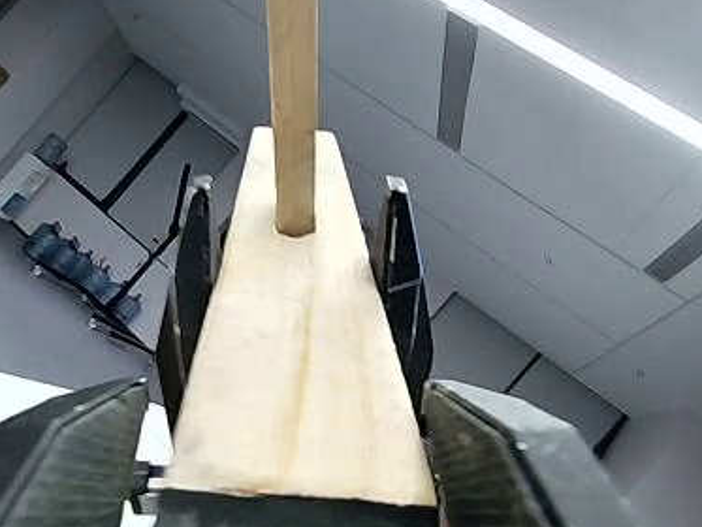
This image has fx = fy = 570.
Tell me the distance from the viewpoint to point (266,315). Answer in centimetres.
roughly 12 centimetres
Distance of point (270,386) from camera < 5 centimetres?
no
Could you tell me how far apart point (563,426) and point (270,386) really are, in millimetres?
roughly 50 millimetres
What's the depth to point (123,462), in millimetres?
roughly 84 millimetres
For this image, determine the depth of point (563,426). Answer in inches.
roughly 3 inches
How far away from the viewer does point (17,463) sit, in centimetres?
roughly 6 centimetres
